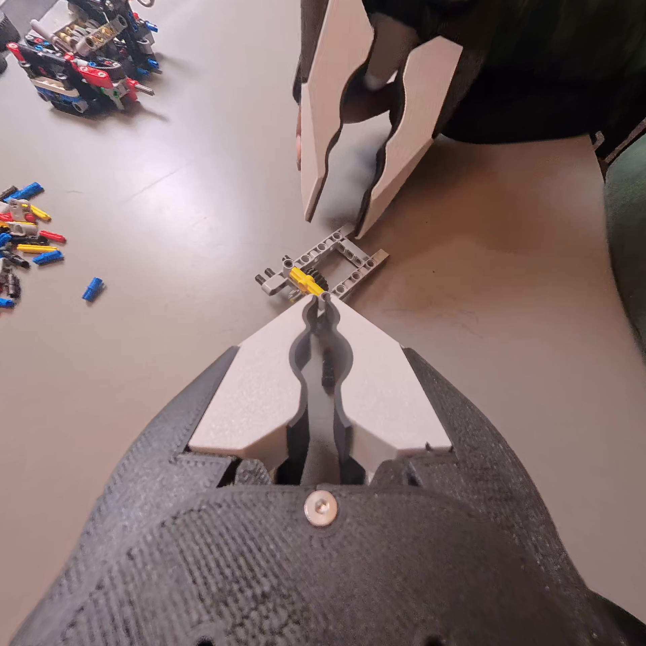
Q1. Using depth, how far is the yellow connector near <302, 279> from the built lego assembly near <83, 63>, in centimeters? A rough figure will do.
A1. Around 26 cm.

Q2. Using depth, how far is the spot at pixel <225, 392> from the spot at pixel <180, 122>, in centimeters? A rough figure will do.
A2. Around 27 cm.

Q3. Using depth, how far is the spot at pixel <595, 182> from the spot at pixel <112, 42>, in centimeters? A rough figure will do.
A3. Around 45 cm.

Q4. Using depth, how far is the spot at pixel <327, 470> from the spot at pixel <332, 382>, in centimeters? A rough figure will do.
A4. Around 5 cm.

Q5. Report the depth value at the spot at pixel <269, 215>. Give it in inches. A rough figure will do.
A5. Around 8 in.

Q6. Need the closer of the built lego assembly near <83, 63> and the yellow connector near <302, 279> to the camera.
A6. The yellow connector.

